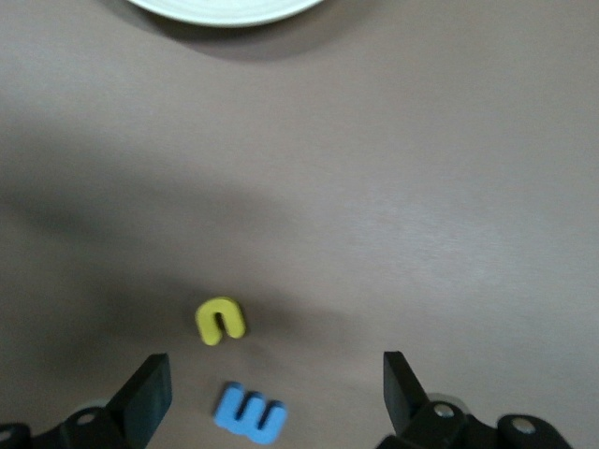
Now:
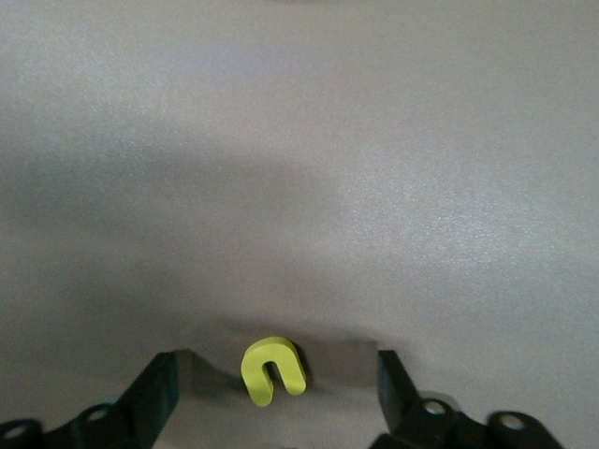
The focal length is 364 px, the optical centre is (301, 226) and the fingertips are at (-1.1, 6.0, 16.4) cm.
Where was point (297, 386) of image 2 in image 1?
[238, 332]
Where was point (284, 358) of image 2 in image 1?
[229, 311]
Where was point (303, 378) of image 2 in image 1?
[241, 325]
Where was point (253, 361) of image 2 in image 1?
[205, 311]
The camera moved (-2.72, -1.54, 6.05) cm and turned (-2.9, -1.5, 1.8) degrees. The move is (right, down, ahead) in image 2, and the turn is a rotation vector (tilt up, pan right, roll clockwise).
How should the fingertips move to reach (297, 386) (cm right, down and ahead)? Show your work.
In image 1: (238, 332)
Lens distortion: small
Without the rotation = (238, 332) rotated by (2.9, 1.5, -1.8) degrees = (252, 314)
Disparity in y = 314 - 386 = -72 px
Pixels from centre = 314 - 226 = 88 px
Depth = (focal length * move down - pixels from centre * move ahead) / disparity = (364 * (-1.54) - 88 * 6.05) / (-72) = (-560.56 - 532.4) / (-72) = -1092.96 / (-72) = 15.2 cm
Right of the camera = (x - centre x) * depth / focal length = (297 - 301) * 15.2 / 364 = -0.2 cm
Down from the camera = (y - centre y) * depth / focal length = (386 - 226) * 15.2 / 364 = 6.7 cm
From the fingertips = (right, down, depth) - fingertips = (-0.2, 6.7, 15.2) - (-1.1, 6.0, 16.4) = (0.9, 0.7, -1.2) cm
Would the fingertips close on that exact spot? yes
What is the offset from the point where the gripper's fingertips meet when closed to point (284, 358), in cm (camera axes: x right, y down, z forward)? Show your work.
In image 1: (229, 311)
Lens distortion: small
Without the rotation = (229, 311) rotated by (2.9, 1.5, -1.8) degrees = (242, 293)
Disparity in y = 293 - 358 = -65 px
Pixels from centre = 293 - 226 = 67 px
Depth = (focal length * move down - pixels from centre * move ahead) / disparity = (364 * (-1.54) - 67 * 6.05) / (-65) = (-560.56 - 405.35) / (-65) = -965.91 / (-65) = 14.9 cm
Right of the camera = (x - centre x) * depth / focal length = (284 - 301) * 14.9 / 364 = -0.7 cm
Down from the camera = (y - centre y) * depth / focal length = (358 - 226) * 14.9 / 364 = 5.4 cm
From the fingertips = (right, down, depth) - fingertips = (-0.7, 5.4, 14.9) - (-1.1, 6.0, 16.4) = (0.4, -0.6, -1.5) cm
Would the fingertips close on that exact spot? yes
